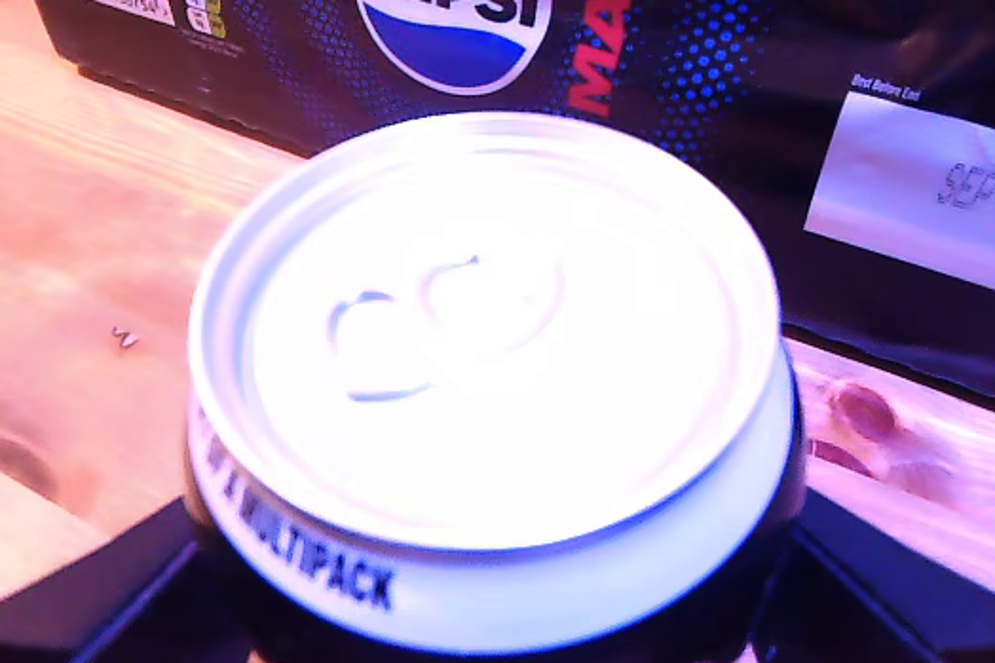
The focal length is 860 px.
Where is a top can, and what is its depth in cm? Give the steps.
Pixel: (488, 329)
Edge pixels: (190, 332), (777, 332)
Size in the image = 777 - 190 = 587 px
Real size: about 5.3 cm
Depth = focal length * real size / size in the image = 860 * 5.3 / 587 = 7.8 cm
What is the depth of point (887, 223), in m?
0.190
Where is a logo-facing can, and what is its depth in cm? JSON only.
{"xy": [494, 422], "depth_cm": 7.2}
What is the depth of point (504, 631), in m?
0.066
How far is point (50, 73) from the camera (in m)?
0.330
